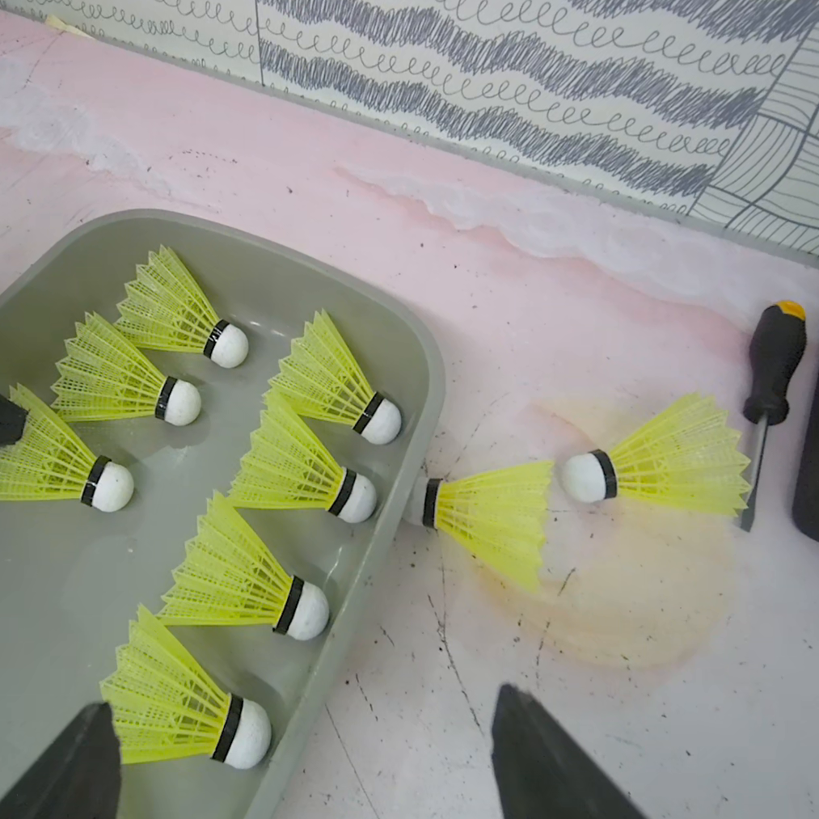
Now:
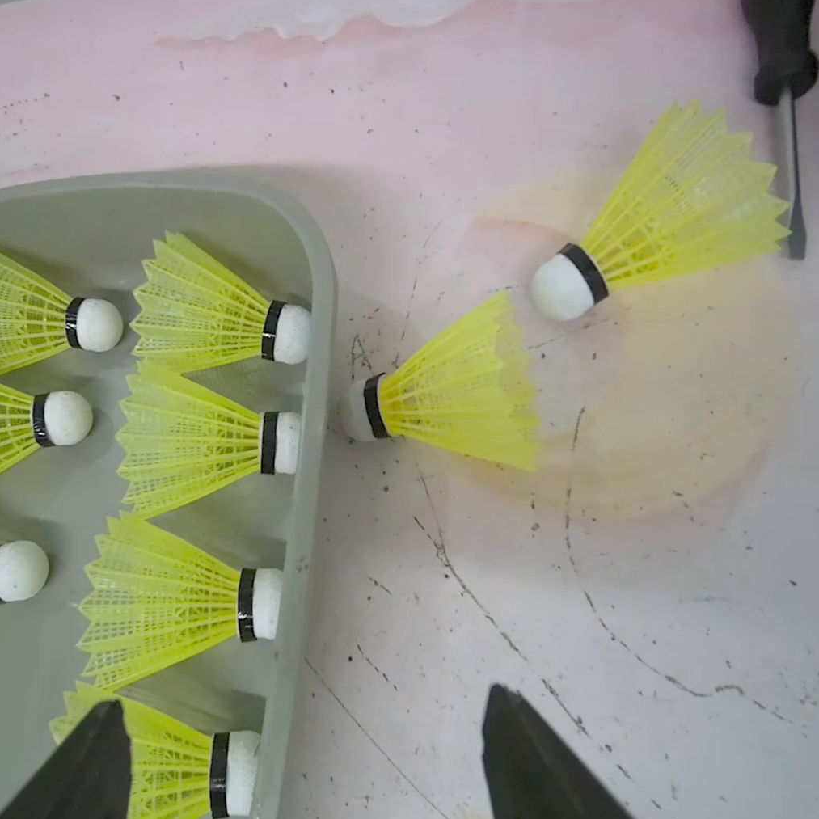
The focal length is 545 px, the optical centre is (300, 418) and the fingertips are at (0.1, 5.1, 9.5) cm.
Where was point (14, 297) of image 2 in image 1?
[183, 298]
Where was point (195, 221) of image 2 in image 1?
[343, 312]
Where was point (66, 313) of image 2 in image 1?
[214, 327]
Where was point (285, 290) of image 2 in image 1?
[383, 388]
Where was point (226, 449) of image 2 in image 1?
[315, 480]
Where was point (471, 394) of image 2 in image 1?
[514, 519]
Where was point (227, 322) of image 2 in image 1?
[343, 391]
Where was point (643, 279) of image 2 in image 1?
[641, 497]
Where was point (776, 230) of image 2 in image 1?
[738, 502]
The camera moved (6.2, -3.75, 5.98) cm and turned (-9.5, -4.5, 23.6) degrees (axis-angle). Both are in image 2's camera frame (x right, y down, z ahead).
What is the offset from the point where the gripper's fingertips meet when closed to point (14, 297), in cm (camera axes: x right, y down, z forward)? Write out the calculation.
Match in image 1: (183, 298)
Lens distortion: small
With the camera's turn undone = (183, 298) rotated by (9.5, 4.5, -23.6) degrees = (164, 255)
Parallax in x = 164 - 14 = 150 px
Pixels from centre = 164 - 300 = -136 px
Depth = (focal length · move right - pixels from centre · move ahead) / parallax = (545 · 6.2 - (-136) · 5.98) / 150 = (3379 - (-813.28)) / 150 = 4192.28 / 150 = 27.9 cm
Right of the camera ≈ -14.7 cm
Down from the camera ≈ -5.8 cm
Offset = (right, down, depth) - fingertips = (-14.7, -5.8, 27.9) - (0.1, 5.1, 9.5) = (-14.8, -10.9, 18.4) cm
If I closed now, would that point be between the fingertips? no
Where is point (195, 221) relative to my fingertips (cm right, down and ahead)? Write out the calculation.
Match in image 1: (343, 312)
Lens distortion: small
With the camera's turn undone = (343, 312) rotated by (9.5, 4.5, -23.6) degrees = (321, 198)
Parallax in x = 321 - 195 = 126 px
Pixels from centre = 321 - 300 = 21 px
Depth = (focal length · move right - pixels from centre · move ahead) / parallax = (545 · 6.2 - 21 · 5.98) / 126 = (3379 - 125.58) / 126 = 3253.42 / 126 = 25.8 cm
Right of the camera ≈ -5.0 cm
Down from the camera ≈ -8.7 cm
Offset = (right, down, depth) - fingertips = (-5.0, -8.7, 25.8) - (0.1, 5.1, 9.5) = (-5.1, -13.8, 16.3) cm
If I closed now, would that point be between the fingertips? no
